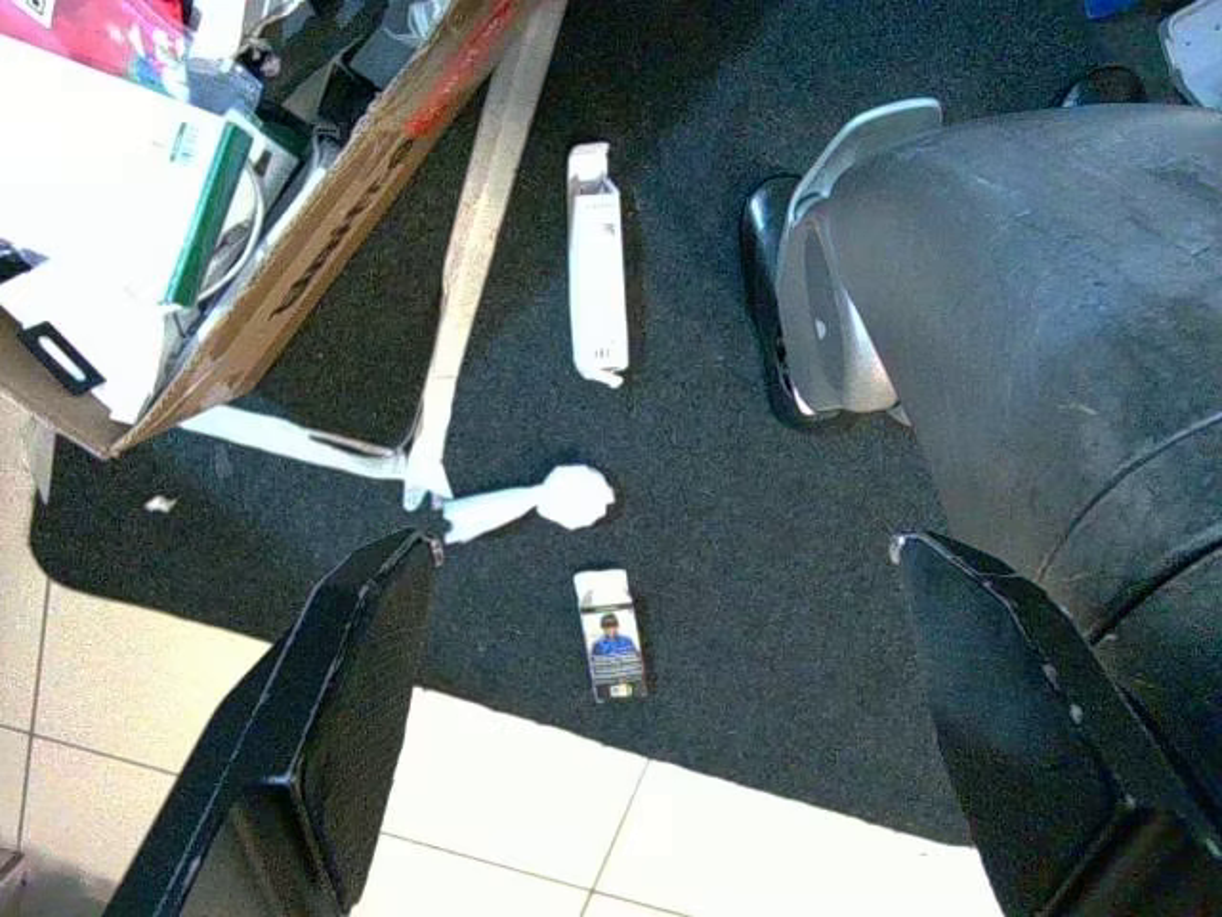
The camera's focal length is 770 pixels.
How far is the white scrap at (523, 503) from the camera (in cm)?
65.2
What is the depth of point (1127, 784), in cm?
6.3
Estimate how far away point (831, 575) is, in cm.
66.5
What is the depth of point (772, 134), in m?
0.565
